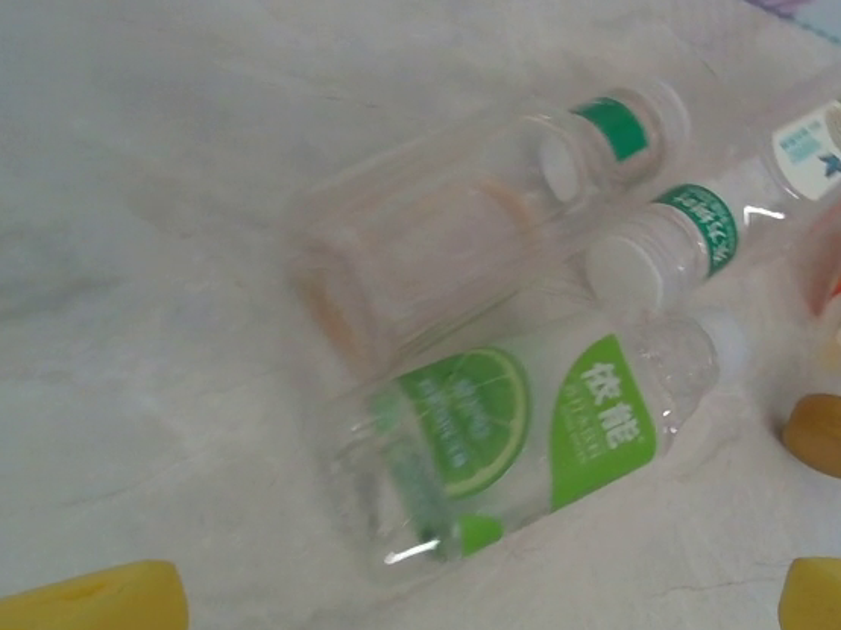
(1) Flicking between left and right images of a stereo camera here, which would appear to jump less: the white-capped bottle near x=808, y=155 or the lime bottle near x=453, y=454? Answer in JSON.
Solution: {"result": "the white-capped bottle"}
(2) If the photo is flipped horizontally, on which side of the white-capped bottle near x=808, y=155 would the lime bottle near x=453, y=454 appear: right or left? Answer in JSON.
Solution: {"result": "right"}
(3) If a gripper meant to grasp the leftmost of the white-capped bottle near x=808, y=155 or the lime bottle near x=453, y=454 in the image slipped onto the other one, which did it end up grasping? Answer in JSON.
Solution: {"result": "the white-capped bottle"}
